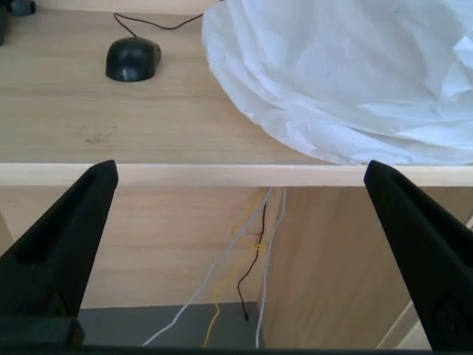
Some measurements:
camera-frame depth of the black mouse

320 millimeters, roughly.

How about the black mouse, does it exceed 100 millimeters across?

Nope.

